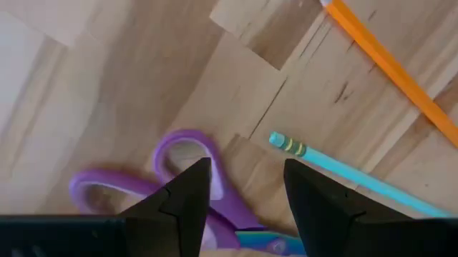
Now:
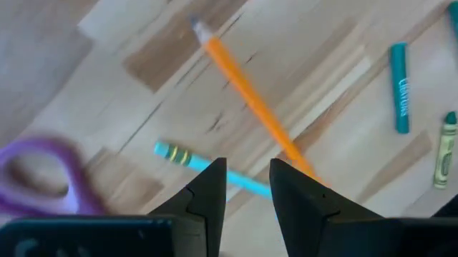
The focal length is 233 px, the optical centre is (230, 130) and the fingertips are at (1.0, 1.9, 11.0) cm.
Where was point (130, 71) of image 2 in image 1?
[255, 52]
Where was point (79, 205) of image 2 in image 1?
[223, 192]
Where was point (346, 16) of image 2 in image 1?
out of view
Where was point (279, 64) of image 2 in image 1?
[406, 13]
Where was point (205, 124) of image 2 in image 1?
[332, 94]
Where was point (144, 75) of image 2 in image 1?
[267, 54]
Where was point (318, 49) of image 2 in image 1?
out of view
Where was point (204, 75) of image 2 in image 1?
[327, 40]
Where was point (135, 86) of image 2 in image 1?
[261, 67]
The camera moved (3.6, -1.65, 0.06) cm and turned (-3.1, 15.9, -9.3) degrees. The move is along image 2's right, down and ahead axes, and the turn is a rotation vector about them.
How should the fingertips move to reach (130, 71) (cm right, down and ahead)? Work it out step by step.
Same point in image 1: (255, 52)
Lens distortion: small
With the camera's turn undone = (255, 52) rotated by (3.1, -15.9, 9.3) degrees = (204, 37)
Disparity in x = 204 - 130 = 74 px
Pixels from centre = 204 - 230 = -26 px
Depth = (focal length × move right - pixels from centre × move ahead) / disparity = (233 × 3.6 - (-26) × 0.06) / 74 = (838.8 - (-1.56)) / 74 = 840.36 / 74 = 11.4 cm
Right of the camera = (x - centre x) × depth / focal length = (130 - 230) × 11.4 / 233 = -4.9 cm
Down from the camera = (y - centre y) × depth / focal length = (71 - 130) × 11.4 / 233 = -2.9 cm
From the fingertips = (right, down, depth) - fingertips = (-4.9, -2.9, 11.4) - (1.0, 1.9, 11.0) = (-5.9, -4.8, 0.4) cm
Between the fingers? no
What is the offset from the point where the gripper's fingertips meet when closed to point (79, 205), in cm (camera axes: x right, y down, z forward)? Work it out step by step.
Same point in image 1: (223, 192)
Lens distortion: small
With the camera's turn undone = (223, 192) rotated by (3.1, -15.9, 9.3) degrees = (147, 174)
Disparity in x = 147 - 79 = 68 px
Pixels from centre = 147 - 230 = -83 px
Depth = (focal length × move right - pixels from centre × move ahead) / disparity = (233 × 3.6 - (-83) × 0.06) / 68 = (838.8 - (-4.98)) / 68 = 843.78 / 68 = 12.4 cm
Right of the camera ≈ -8.2 cm
Down from the camera ≈ 4.1 cm
From the fingertips = (right, down, depth) - fingertips = (-8.2, 4.1, 12.4) - (1.0, 1.9, 11.0) = (-9.2, 2.2, 1.4) cm
Between the fingers? no
